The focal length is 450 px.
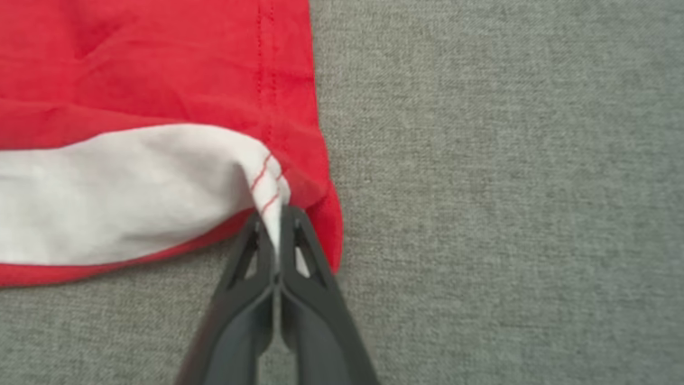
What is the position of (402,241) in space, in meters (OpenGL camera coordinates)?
(0.015, -0.013, -0.120)

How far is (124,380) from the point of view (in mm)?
106

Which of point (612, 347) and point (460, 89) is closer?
point (612, 347)

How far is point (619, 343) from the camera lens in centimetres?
11.2

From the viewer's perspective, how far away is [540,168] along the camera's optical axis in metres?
0.13

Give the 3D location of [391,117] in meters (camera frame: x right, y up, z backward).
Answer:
(0.014, 0.022, -0.136)

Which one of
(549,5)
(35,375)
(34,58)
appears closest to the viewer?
(35,375)

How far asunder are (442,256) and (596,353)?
1.52 inches

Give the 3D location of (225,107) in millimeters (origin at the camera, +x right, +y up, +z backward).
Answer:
(-32, 24, -122)

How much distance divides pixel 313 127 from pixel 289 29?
3.9cm

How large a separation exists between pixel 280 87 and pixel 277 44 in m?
0.02

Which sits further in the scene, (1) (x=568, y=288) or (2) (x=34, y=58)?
(2) (x=34, y=58)

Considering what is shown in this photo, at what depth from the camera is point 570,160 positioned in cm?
13.2

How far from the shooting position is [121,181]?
10.9 centimetres

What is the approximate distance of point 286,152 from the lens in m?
0.12

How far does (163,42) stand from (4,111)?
2.05 inches

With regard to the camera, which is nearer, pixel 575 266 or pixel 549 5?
pixel 575 266

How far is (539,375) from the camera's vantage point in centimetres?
10.9

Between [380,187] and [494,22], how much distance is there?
0.240ft

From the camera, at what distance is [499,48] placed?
0.15m

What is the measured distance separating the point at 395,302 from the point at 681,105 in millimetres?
102

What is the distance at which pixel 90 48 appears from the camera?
0.14 meters

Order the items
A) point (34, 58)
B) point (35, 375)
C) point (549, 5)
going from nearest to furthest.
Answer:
point (35, 375) → point (34, 58) → point (549, 5)
